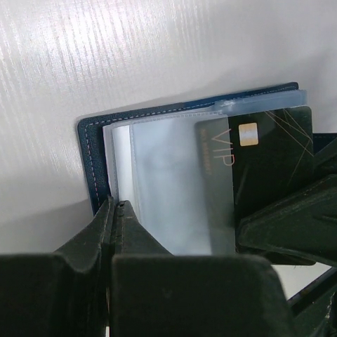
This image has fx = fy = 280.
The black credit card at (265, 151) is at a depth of 142 millimeters.
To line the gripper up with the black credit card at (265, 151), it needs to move 76 millimeters right.
